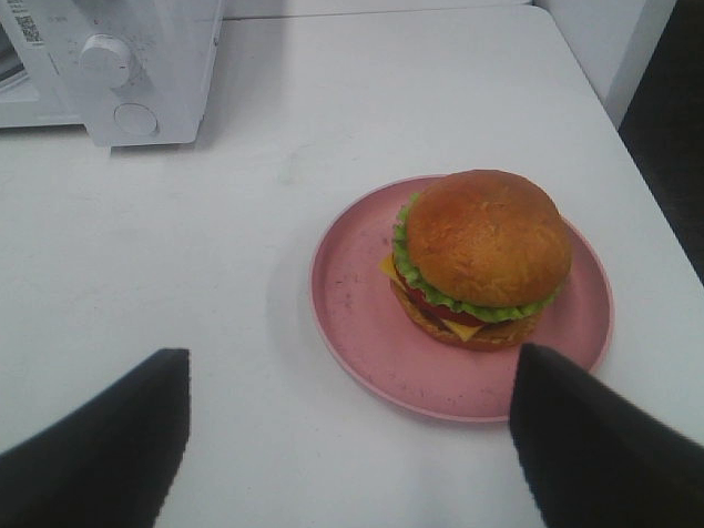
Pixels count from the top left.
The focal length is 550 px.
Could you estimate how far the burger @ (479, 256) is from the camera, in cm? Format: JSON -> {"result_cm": 32.6}
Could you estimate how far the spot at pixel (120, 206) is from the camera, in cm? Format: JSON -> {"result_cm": 48.6}
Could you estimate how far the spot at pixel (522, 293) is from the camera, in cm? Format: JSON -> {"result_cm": 33.0}
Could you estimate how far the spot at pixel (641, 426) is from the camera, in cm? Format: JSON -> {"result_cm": 8.6}
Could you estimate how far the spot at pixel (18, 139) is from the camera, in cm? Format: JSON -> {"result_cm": 54.2}
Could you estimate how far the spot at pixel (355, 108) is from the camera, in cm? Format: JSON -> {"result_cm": 56.0}
